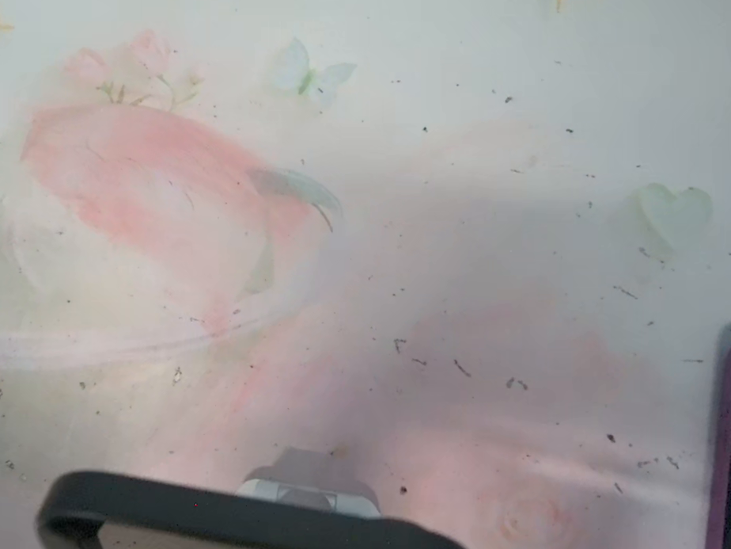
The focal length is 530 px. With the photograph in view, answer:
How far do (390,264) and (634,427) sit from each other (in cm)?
12.9

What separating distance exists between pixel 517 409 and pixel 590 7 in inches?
8.52

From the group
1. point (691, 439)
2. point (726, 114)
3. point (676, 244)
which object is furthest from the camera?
point (726, 114)

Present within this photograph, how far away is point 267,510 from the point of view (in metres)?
0.076

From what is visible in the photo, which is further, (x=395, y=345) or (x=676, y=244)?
(x=676, y=244)

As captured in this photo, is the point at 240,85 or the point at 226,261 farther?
the point at 240,85

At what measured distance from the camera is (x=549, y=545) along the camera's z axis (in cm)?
23.6

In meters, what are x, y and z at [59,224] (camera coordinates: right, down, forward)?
(-0.164, -0.025, 0.268)

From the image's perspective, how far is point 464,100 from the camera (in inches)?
12.23

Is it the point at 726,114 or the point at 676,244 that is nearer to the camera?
the point at 676,244

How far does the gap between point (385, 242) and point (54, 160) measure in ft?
0.610

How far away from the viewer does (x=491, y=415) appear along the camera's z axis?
25.3 centimetres

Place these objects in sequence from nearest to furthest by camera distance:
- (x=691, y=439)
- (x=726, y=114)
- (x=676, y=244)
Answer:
(x=691, y=439) → (x=676, y=244) → (x=726, y=114)

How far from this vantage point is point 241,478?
0.233 m

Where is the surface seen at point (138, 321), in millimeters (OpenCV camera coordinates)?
(-114, 22, 254)

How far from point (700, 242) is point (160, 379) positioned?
0.882 ft

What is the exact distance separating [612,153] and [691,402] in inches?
4.75

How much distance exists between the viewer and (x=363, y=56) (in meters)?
0.317

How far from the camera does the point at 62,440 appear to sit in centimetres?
23.0

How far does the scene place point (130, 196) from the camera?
10.89 inches

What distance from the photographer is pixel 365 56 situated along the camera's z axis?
317mm

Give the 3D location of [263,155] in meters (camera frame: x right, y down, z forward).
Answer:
(-0.056, -0.058, 0.291)

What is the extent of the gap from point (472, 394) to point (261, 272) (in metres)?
0.115
